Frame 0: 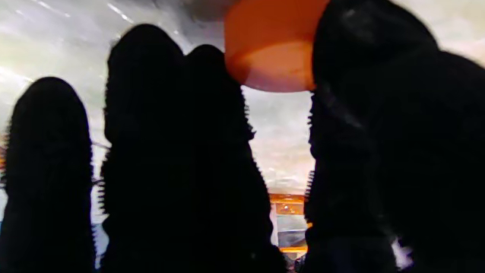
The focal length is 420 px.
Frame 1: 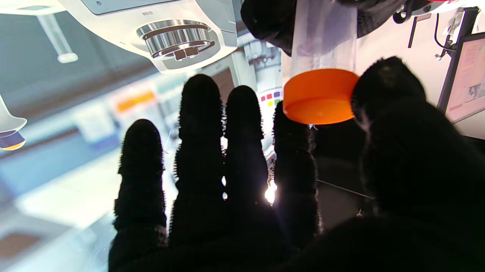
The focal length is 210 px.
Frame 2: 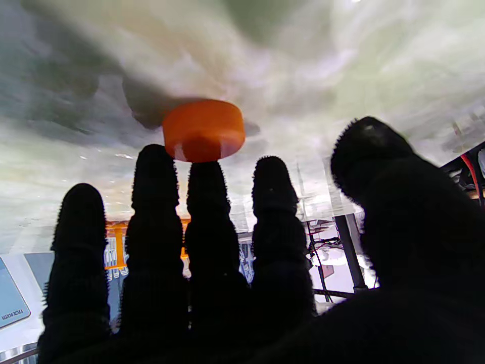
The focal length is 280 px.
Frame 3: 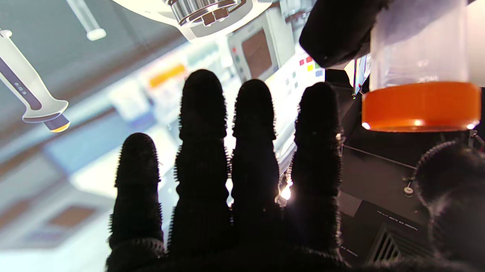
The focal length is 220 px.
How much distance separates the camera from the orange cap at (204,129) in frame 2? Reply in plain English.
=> I'd say 10.0 cm.
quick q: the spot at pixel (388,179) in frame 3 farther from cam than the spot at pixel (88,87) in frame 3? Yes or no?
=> Yes.
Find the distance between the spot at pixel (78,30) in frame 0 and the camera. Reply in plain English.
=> Roughly 10.9 cm from the viewpoint.
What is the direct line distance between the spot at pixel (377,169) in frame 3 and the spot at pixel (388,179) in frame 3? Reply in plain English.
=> Somewhere around 17.3 cm.
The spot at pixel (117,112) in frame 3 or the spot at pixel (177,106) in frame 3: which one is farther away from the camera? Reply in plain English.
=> That's the spot at pixel (177,106) in frame 3.
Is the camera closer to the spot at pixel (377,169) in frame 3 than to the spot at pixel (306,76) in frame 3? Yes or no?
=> No.
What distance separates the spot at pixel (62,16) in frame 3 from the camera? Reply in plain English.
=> I'd say 43.9 cm.
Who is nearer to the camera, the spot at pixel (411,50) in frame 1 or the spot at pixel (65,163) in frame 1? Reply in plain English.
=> The spot at pixel (65,163) in frame 1 is closer to the camera.
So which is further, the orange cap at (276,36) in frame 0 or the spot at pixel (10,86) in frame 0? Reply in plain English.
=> My answer is the spot at pixel (10,86) in frame 0.
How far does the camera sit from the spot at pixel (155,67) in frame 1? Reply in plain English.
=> The spot at pixel (155,67) in frame 1 sits about 64.0 cm away.
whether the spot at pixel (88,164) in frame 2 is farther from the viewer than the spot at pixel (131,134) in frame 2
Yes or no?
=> Yes.
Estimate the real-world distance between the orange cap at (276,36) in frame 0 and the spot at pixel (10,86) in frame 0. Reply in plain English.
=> It comes to 10.0 cm.
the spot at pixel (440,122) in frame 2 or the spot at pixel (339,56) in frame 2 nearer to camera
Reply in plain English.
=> Going with the spot at pixel (339,56) in frame 2.
